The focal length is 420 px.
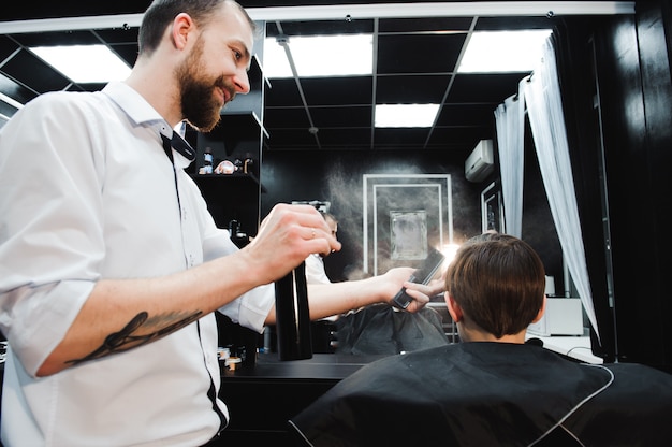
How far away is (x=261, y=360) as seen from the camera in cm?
235

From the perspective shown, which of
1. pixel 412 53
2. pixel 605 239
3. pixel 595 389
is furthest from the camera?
pixel 412 53

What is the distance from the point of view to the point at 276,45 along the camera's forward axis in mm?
3479

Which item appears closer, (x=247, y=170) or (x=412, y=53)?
(x=247, y=170)

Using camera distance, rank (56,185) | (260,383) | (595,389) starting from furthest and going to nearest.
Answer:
(260,383)
(595,389)
(56,185)

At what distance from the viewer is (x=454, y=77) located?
394 centimetres

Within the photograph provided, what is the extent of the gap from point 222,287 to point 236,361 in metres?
1.56

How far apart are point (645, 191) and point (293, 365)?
2.08m

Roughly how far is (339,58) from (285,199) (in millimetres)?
2631

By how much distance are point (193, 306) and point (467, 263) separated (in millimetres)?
911

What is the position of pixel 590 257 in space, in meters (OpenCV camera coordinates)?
(1.52, 0.20, 2.49)

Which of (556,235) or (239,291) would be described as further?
(556,235)

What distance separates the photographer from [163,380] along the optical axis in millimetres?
814

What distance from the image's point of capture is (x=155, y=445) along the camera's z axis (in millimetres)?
780

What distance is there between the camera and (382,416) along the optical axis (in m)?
1.03

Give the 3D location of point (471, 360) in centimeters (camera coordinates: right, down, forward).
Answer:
(38, 38, 117)

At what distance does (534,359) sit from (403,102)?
3658mm

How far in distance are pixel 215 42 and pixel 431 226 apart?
16.3 ft

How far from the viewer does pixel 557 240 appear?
3.95 meters

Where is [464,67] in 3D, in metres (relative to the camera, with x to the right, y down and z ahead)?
(1.15, -1.40, 3.76)

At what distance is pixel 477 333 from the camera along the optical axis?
51.3 inches

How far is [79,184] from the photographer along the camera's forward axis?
690 mm

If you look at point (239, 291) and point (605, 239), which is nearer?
point (239, 291)
